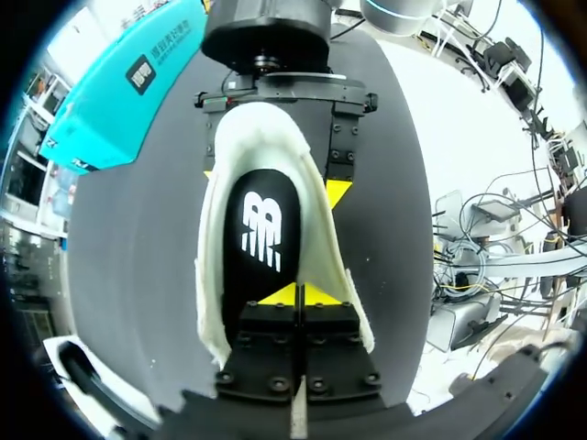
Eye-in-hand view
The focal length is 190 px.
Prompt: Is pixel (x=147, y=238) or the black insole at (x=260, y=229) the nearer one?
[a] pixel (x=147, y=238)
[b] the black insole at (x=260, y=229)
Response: [b]

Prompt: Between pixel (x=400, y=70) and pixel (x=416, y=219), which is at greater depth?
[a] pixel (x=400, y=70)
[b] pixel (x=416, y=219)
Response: [a]

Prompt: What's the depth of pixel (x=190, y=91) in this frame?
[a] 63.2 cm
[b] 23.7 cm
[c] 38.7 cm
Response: [b]

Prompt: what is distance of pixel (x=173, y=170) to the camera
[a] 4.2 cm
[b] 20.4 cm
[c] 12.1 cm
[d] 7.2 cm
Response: [b]

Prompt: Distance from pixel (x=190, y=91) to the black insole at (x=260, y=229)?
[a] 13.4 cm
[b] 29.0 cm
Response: [b]

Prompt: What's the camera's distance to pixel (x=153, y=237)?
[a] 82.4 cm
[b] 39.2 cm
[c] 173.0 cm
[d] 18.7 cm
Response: [d]

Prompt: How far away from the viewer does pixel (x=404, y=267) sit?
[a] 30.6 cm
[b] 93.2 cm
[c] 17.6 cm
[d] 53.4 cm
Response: [c]

